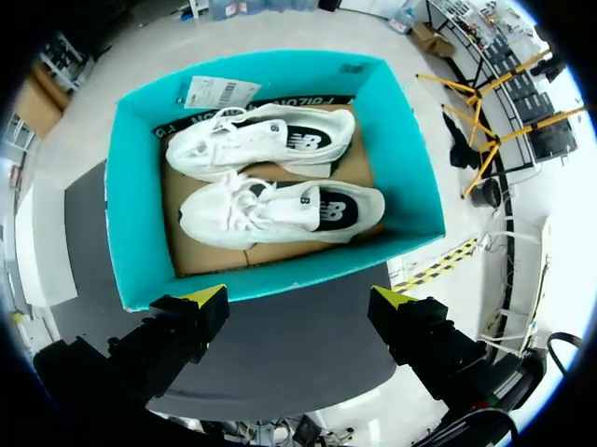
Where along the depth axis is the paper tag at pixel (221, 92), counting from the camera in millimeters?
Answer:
240 mm from the camera.
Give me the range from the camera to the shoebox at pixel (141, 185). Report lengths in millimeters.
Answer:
Roughly 225 mm.
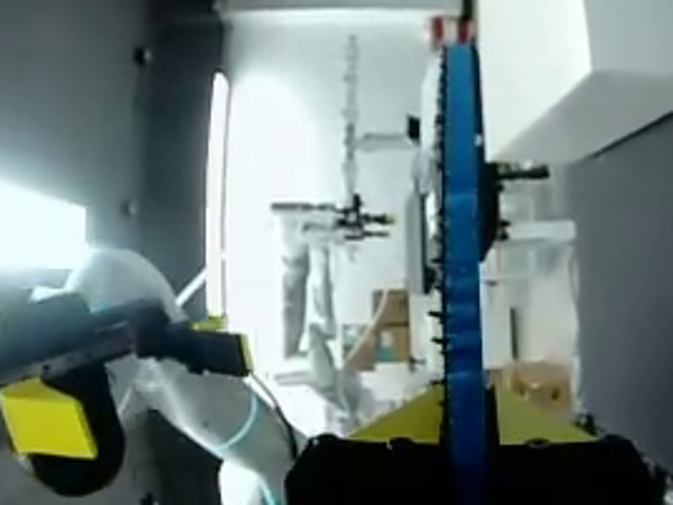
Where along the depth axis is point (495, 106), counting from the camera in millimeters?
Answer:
710 mm from the camera.
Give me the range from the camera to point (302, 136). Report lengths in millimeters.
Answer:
Roughly 4849 mm.
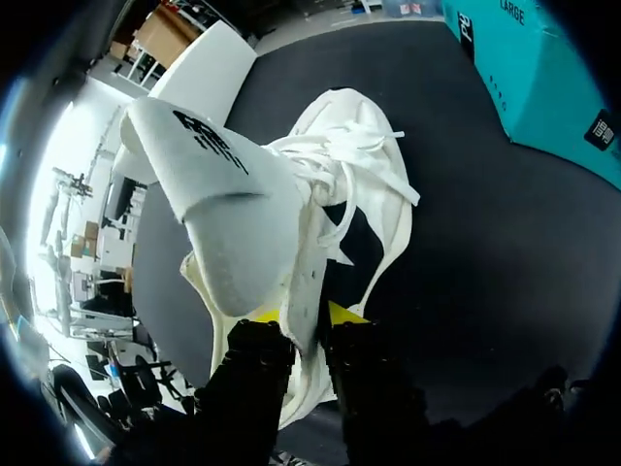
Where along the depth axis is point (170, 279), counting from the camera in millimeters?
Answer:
309 mm from the camera.
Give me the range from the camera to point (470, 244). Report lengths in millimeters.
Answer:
Roughly 128 mm.
